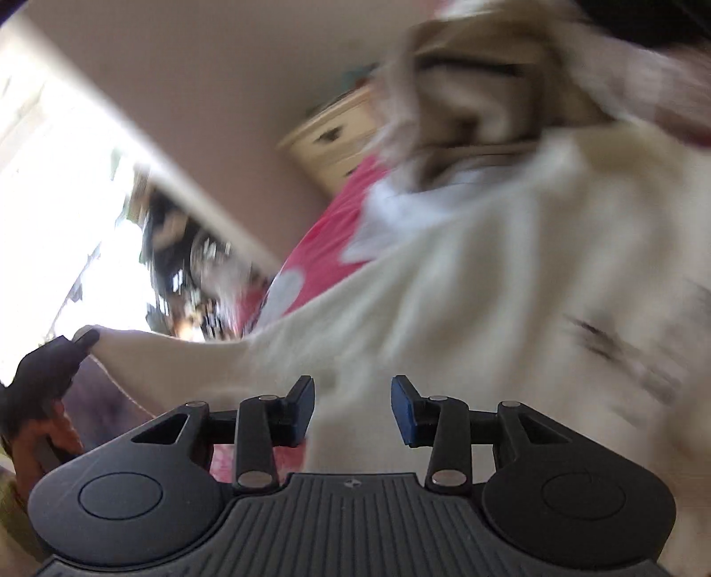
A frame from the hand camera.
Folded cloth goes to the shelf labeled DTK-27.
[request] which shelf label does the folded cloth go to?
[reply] It goes to the shelf labeled DTK-27.
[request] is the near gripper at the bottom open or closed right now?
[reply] open
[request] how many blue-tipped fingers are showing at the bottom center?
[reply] There are two blue-tipped fingers.
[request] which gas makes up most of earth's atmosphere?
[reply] nitrogen
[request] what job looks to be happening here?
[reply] handling or folding cream cloth
[request] Depth to the beige garment @ (467, 93), please.
[reply] Close to 24.7 cm.
[request] Does the camera see the spot @ (511, 275) at a greater distance than the spot @ (329, 240)? Return a boolean.
[reply] False
